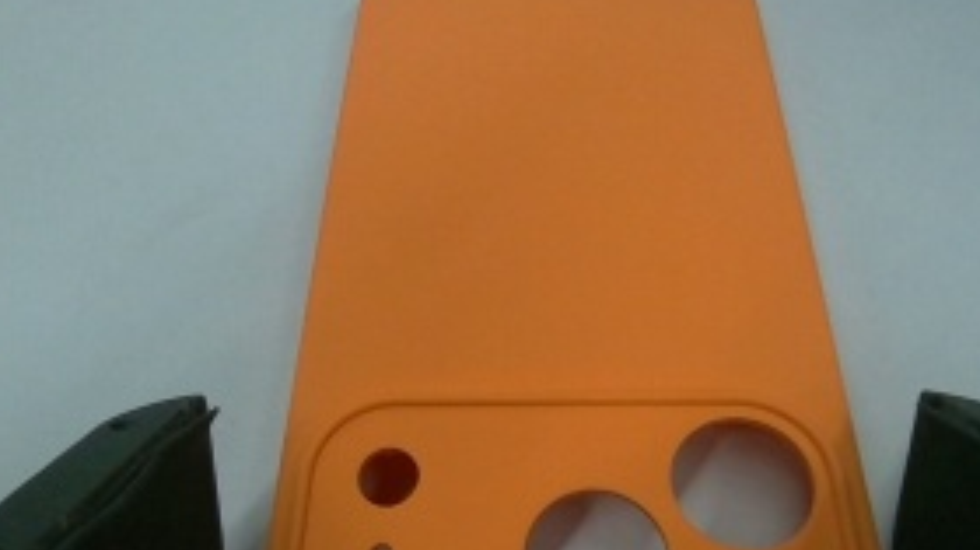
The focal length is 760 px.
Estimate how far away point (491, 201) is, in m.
0.122
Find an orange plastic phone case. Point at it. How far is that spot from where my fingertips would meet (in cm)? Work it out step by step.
Where the fingertips would meet: at (544, 425), depth ≈ 11.2 cm
Orange plastic phone case: at (568, 313), depth ≈ 11.0 cm
Ahead = object depth - fingertip depth = 11.0 - 11.2 = -0.2 cm
Right of the fingertips ≈ 0.3 cm
Down from the fingertips ≈ -1.6 cm
Distance = sqrt(ahead^2 + right^2 + down^2) = sqrt((-0.2)^2 + 0.3^2 + (-1.6)^2) = 1.6 cm
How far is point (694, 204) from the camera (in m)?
0.119
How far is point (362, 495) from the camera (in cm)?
9.8
